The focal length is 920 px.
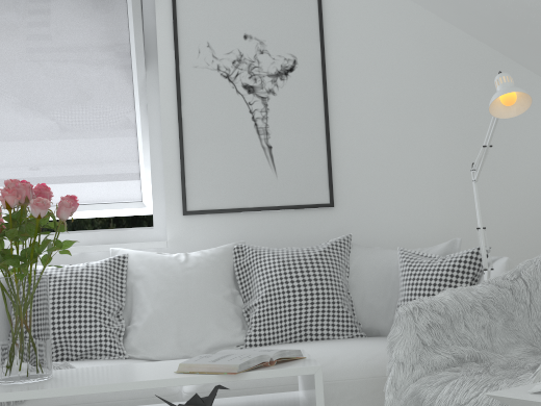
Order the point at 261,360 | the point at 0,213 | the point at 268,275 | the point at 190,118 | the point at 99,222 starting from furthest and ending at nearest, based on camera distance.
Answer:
the point at 99,222 → the point at 190,118 → the point at 268,275 → the point at 0,213 → the point at 261,360

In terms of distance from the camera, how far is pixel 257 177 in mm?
4447

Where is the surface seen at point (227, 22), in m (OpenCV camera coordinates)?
(-0.21, -0.87, 4.47)

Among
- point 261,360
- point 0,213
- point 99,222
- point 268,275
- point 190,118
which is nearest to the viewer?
point 261,360

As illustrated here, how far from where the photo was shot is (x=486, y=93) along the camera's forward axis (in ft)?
15.0

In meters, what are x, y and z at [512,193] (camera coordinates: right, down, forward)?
(1.22, -0.05, 4.56)

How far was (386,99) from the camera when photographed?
4529 millimetres

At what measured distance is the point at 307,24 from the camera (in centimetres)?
451

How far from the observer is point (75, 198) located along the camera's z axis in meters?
2.93

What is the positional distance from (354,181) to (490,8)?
1.05m

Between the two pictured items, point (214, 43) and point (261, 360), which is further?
point (214, 43)

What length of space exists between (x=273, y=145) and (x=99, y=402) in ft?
5.37

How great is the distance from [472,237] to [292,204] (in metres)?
0.92

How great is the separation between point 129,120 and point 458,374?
8.78 feet

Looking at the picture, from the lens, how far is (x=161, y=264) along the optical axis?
397cm

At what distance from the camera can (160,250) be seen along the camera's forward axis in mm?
4399

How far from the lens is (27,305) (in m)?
2.77

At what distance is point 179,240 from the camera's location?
4.41 m

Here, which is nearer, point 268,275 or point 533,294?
point 533,294

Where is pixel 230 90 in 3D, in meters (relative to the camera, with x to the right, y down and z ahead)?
(-0.19, -0.54, 4.46)

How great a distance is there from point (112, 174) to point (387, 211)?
56.3 inches

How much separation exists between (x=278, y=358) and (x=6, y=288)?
812 mm

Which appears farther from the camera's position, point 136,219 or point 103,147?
point 136,219
